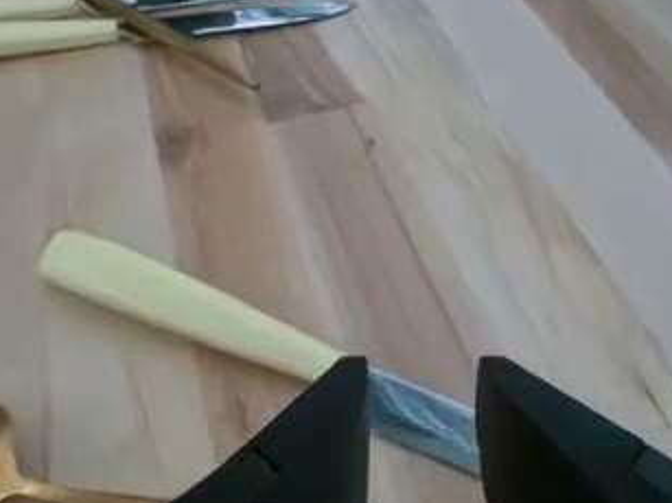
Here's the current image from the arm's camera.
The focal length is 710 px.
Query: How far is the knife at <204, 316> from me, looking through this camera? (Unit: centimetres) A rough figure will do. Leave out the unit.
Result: 21
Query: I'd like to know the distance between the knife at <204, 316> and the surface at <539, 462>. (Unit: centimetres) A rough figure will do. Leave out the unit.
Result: 15
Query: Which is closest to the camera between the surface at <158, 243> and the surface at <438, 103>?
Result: surface at <158, 243>
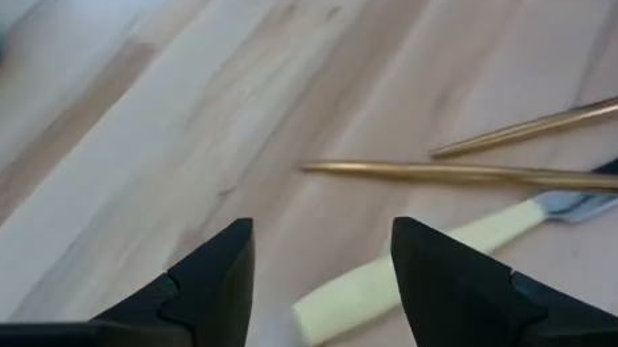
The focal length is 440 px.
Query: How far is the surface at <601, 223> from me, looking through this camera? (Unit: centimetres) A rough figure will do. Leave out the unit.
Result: 19
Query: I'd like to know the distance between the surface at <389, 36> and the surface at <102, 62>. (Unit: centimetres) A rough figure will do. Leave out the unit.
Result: 18
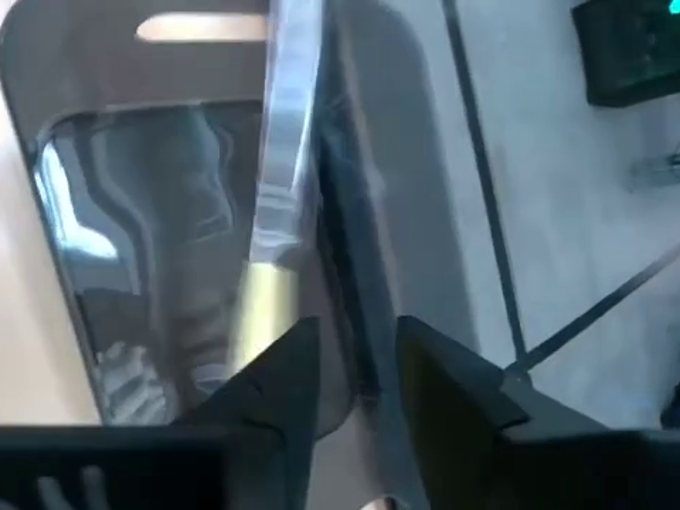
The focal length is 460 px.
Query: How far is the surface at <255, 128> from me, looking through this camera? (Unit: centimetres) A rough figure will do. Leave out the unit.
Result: 22
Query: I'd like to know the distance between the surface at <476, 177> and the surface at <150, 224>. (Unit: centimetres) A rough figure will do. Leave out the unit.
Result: 170
